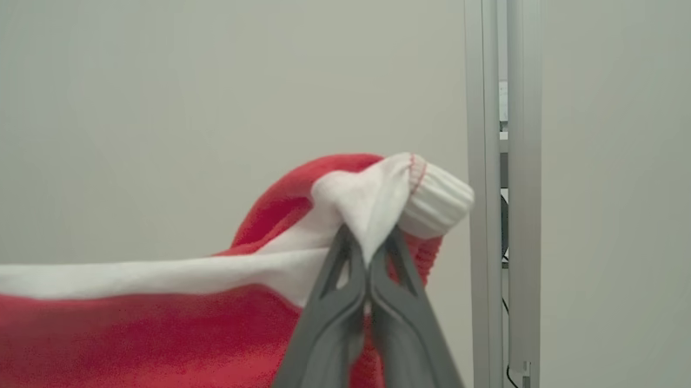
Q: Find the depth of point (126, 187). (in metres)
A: ~0.618 m.
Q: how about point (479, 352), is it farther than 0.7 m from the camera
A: No.
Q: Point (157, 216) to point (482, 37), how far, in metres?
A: ~0.478 m.
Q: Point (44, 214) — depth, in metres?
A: ~0.670 m.
